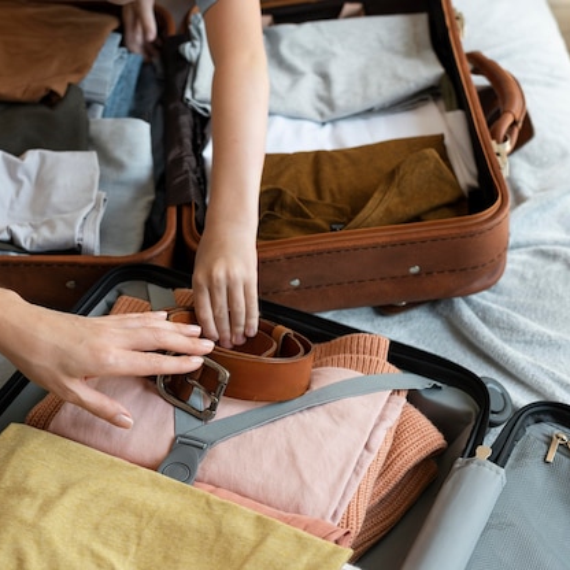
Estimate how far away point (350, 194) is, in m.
1.12
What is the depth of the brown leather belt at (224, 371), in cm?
78.5
